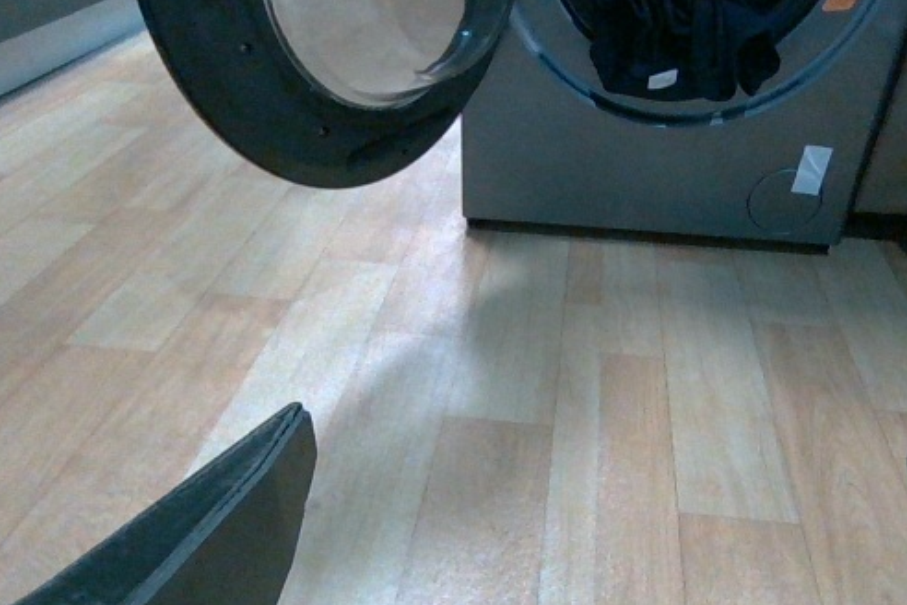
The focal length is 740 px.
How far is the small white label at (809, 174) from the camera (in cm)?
114.0
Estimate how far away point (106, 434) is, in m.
0.805
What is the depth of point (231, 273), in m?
1.087
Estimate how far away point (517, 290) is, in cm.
109.1
